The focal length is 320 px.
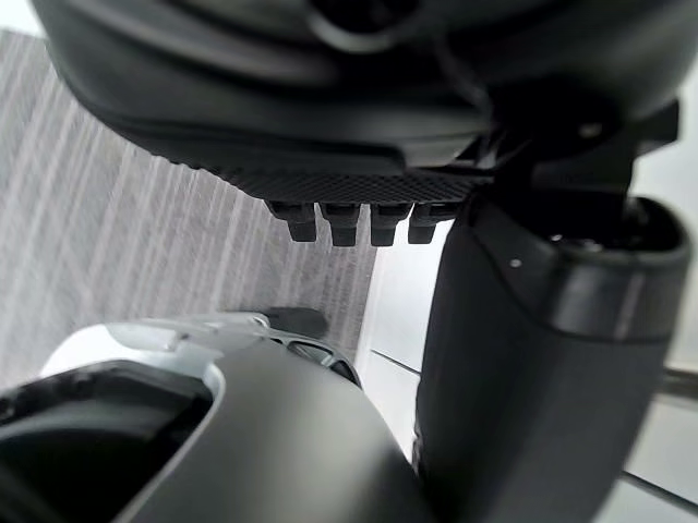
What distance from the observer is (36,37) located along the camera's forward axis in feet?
1.842

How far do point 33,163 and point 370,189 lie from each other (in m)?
0.756

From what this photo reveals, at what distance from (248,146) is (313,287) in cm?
57.4

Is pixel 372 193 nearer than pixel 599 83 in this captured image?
No

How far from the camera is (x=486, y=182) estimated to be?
59 mm

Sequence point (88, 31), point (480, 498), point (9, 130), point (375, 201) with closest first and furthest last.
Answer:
point (88, 31) → point (480, 498) → point (375, 201) → point (9, 130)

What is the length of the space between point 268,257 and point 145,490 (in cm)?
58.8

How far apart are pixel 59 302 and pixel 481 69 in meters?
0.731

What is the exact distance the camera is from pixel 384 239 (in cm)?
13.2

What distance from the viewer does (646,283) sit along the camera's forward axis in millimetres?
38

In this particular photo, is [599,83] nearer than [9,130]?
Yes

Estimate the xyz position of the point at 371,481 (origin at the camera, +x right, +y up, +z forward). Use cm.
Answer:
(0.1, -4.0, 6.4)

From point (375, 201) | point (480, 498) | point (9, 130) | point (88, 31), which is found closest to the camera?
point (88, 31)

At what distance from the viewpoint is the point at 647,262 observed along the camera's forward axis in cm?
3.8

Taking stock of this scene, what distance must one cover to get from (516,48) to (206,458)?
0.071 metres

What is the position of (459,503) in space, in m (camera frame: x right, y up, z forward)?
(0.020, -0.046, 0.067)

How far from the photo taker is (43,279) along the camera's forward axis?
538 mm

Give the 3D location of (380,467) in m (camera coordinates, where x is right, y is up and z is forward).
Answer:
(0.003, -0.040, 0.068)

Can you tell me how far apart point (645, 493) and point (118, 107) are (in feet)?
0.701

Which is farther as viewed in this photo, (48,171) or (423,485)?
(48,171)

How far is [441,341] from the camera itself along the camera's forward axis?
6.4 cm

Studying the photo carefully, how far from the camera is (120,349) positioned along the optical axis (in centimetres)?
8.7

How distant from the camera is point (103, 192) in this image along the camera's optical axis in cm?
56.1
